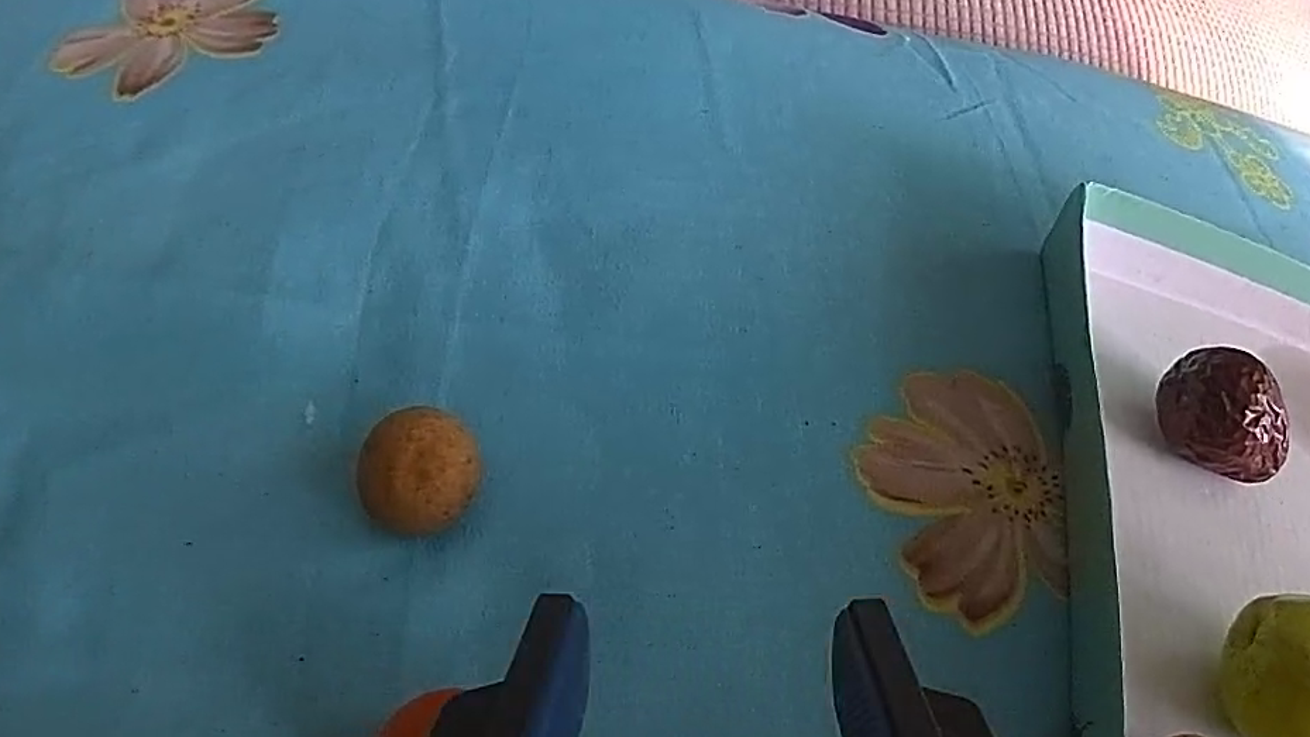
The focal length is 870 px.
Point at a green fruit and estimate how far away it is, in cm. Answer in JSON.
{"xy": [1302, 667], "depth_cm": 14.7}
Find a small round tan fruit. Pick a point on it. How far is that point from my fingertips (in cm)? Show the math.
Where the fingertips would meet: pixel (700, 616), depth: about 13.1 cm
Small round tan fruit: pixel (416, 464), depth: about 16.1 cm
Ahead = object depth - fingertip depth = 16.1 - 13.1 = 3.0 cm
Right of the fingertips: about -5.5 cm
Down from the fingertips: about -2.1 cm
Straight-line distance = sqrt(ahead^2 + right^2 + down^2) = sqrt(3.0^2 + (-5.5)^2 + (-2.1)^2) = 6.6 cm
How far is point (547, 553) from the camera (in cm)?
17.4
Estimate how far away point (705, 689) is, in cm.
16.2
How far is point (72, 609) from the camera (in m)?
0.141
